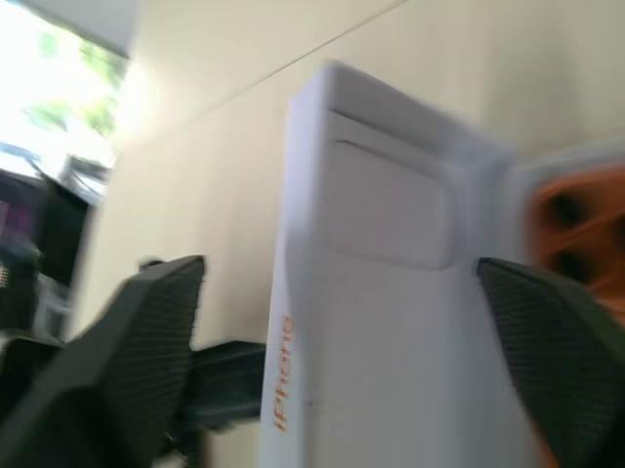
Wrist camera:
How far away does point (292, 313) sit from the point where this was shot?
9.9 cm.

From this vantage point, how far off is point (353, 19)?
25.5 cm.

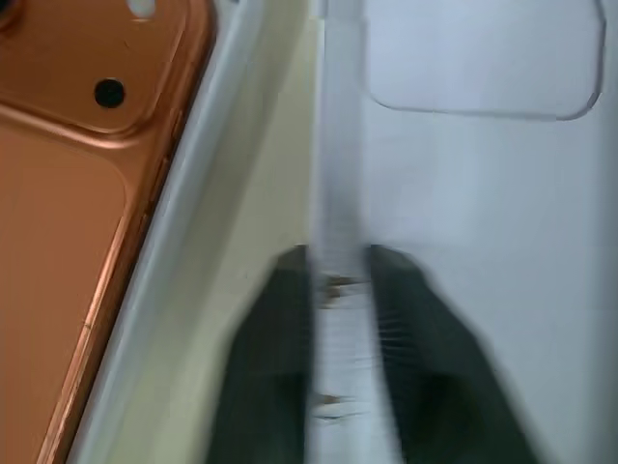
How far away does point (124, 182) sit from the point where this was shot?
9.5 cm.

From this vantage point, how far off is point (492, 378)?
6.3 cm.

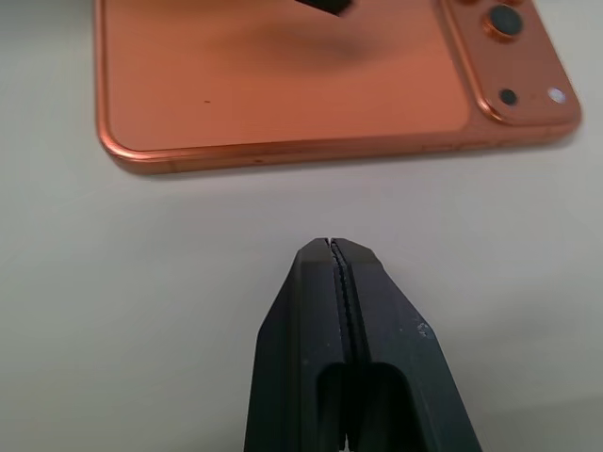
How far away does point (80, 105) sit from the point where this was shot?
11.5 cm.

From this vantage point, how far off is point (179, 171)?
11.3 cm.

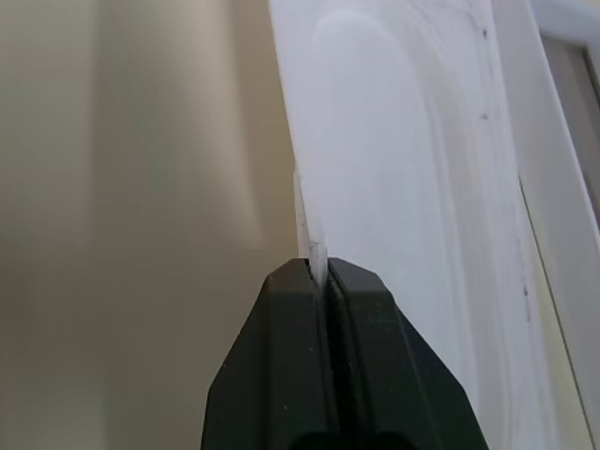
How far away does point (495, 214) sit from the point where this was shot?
17.0 cm.

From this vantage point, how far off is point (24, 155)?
10.8 cm.

